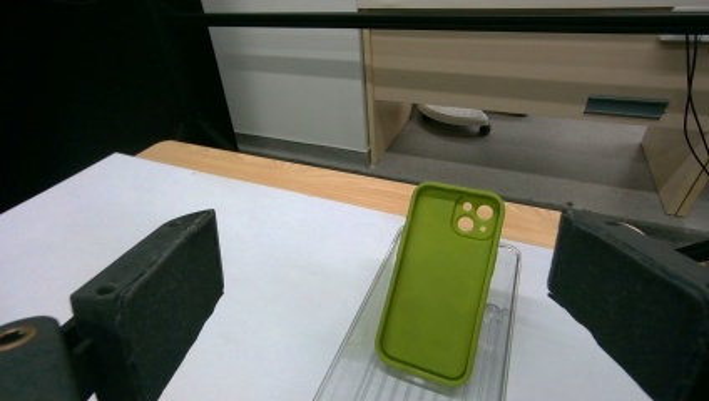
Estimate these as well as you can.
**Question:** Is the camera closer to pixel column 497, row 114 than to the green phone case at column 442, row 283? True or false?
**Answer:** False

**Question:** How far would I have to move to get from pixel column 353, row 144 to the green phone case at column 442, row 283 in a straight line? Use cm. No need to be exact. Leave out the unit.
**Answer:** 145

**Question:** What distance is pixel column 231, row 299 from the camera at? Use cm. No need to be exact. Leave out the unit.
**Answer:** 36

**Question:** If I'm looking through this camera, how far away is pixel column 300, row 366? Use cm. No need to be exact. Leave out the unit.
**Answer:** 30

